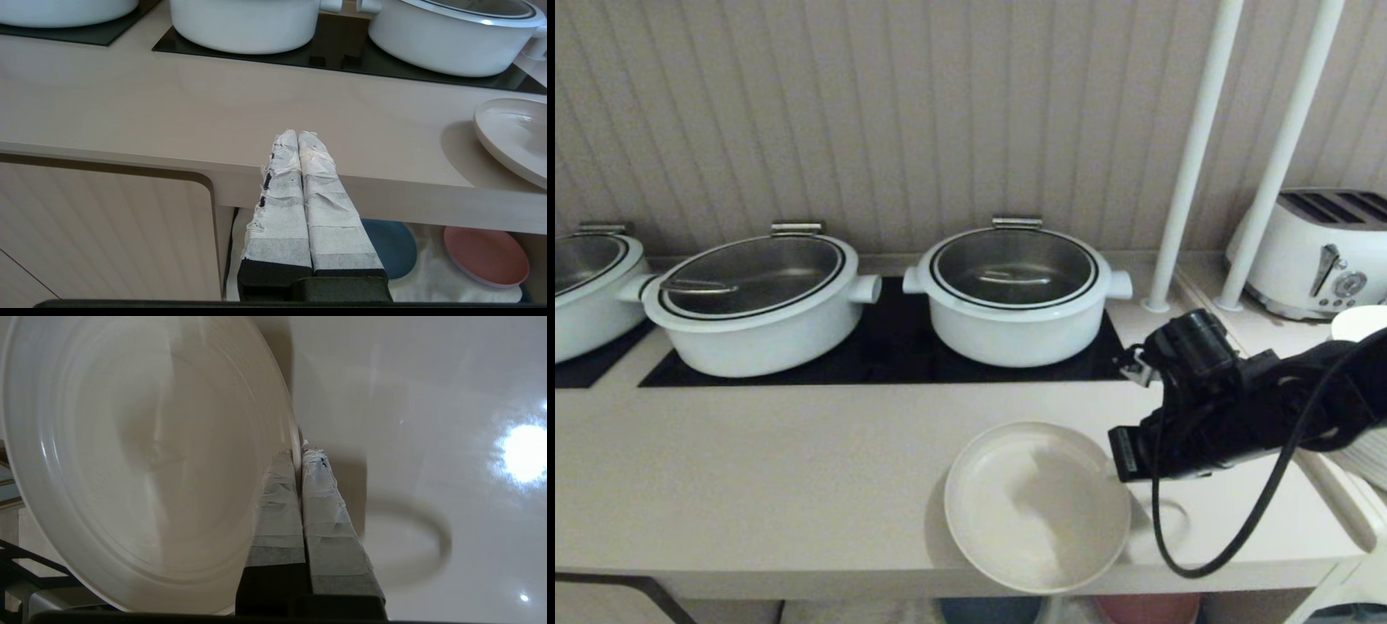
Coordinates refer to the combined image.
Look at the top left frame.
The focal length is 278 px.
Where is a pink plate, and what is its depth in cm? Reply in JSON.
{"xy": [485, 255], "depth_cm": 74.3}
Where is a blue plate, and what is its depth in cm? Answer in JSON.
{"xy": [395, 248], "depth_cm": 74.3}
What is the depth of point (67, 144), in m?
0.329
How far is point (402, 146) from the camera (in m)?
0.391
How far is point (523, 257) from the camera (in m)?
0.721
